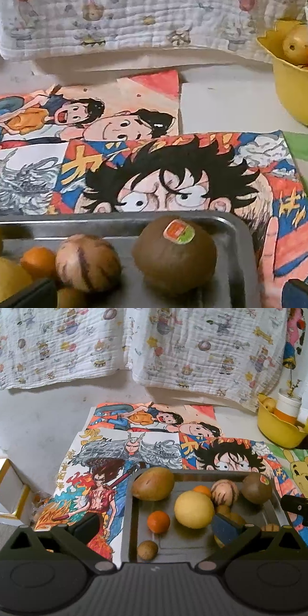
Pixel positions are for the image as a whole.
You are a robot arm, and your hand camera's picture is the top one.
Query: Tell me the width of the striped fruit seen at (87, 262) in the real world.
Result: 0.053 m
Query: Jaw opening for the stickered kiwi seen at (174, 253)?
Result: 0.062 m
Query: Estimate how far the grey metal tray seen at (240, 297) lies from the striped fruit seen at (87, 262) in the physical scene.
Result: 0.119 m
